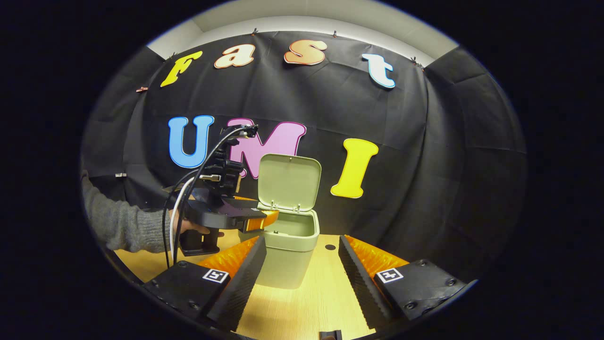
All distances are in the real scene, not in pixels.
- The spot at (215,101) and the spot at (324,286): distance? Use a full sentence.
- The spot at (215,101) and the spot at (324,286) sit about 97.9 centimeters from each other.
- From this vantage point, how far off is the spot at (215,101)? Use a full sentence.
- The spot at (215,101) lies at roughly 53.9 centimeters from the camera.
- Give the depth of the spot at (393,98) relative to the camera. Use a full sentence.
- Seen from the camera, the spot at (393,98) lies at a depth of 53.6 centimeters.
- I'd like the distance from the camera to the spot at (422,183). Use a full sentence.
- The range from the camera to the spot at (422,183) is 56.4 centimeters.
- Depth estimate for the spot at (386,93), please. Use a full sentence.
- The distance between the lens and the spot at (386,93) is 53.3 centimeters.
- Are the camera and the spot at (390,197) less than 32 centimeters apart? (Y/N)
- N
